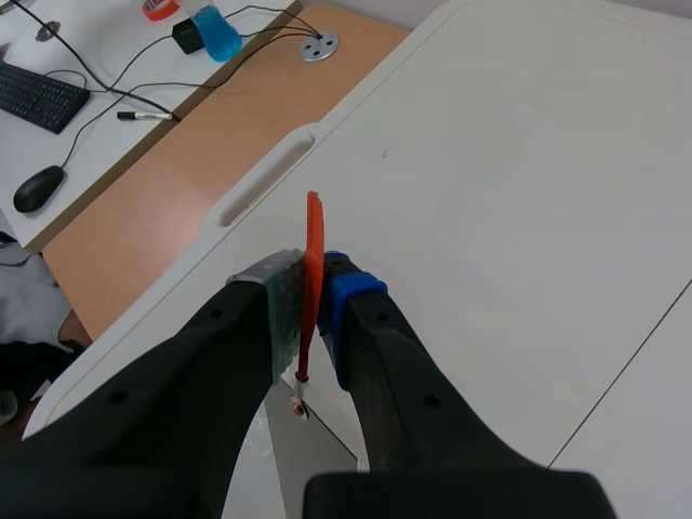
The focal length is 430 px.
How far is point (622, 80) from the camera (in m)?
0.295
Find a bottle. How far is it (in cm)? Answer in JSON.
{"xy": [220, 37], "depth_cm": 79.7}
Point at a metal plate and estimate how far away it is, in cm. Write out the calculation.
Position in the image: (316, 49)
Endpoints: (299, 52), (338, 41)
Apparent size = √((338 - 299)² + (52 - 41)²) = 41 px
Real size ≈ 7.6 cm
Depth = focal length · real size / apparent size = 430 · 7.6 / 41 = 79.7 cm
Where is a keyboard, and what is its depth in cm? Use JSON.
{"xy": [47, 102], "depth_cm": 91.0}
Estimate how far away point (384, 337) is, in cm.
8.2
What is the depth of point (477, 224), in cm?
27.9
